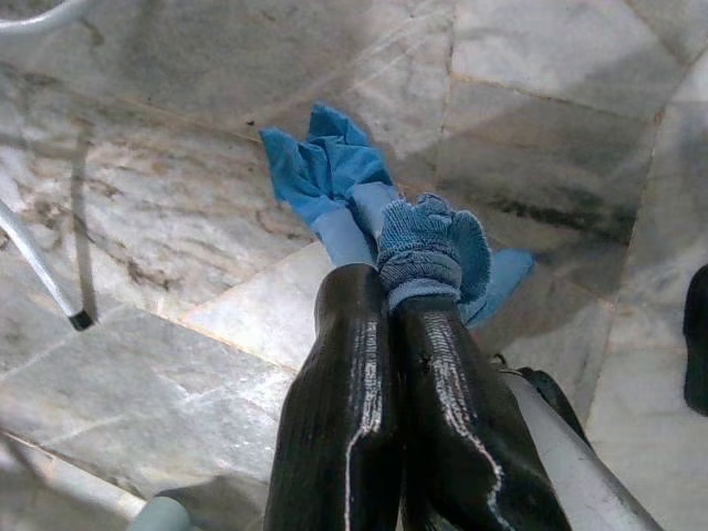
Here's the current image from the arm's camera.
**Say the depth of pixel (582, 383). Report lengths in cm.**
Approximately 60.6 cm

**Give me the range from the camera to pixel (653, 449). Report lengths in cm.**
Approximately 59.8 cm

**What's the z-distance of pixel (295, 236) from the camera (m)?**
Approximately 0.658 m

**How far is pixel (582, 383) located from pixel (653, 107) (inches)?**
Approximately 14.7 in

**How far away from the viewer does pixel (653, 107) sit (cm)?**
Approximately 56.9 cm

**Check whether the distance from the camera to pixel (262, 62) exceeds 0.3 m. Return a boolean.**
True

